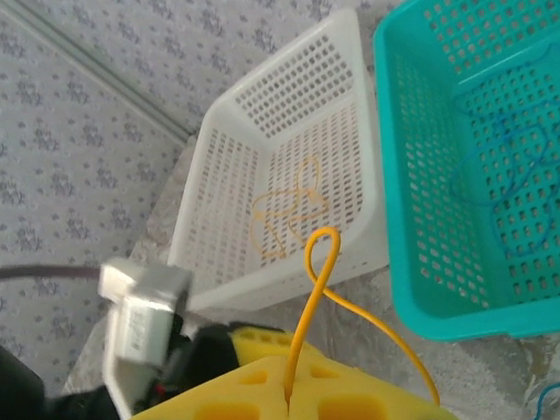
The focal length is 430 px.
Can you see whether the point at 279,116 or the point at 420,344 is farther from the camera?
[A] the point at 420,344
[B] the point at 279,116
B
Estimate how far the point at 132,311 lies from the point at 501,114 in the physical scene.
[A] 8.1 cm
[B] 17.4 cm
[C] 80.7 cm
[D] 37.4 cm
D
depth of the point at 39,316
[A] 52.1 cm
[B] 76.2 cm
[C] 35.6 cm
[D] 111.5 cm
B
Is the point at 132,311 out past 10 cm from the camera?
[A] Yes
[B] No
A
Depth estimate for the point at 345,361, please.
[A] 39.1 cm
[B] 18.8 cm
A
What's the depth to the point at 501,114?
[A] 40.9 cm
[B] 169.3 cm
[C] 83.2 cm
[D] 344.6 cm
A
distance the point at 345,361 and the point at 420,344
[A] 7.4 cm
[B] 2.3 cm
[C] 4.1 cm
A
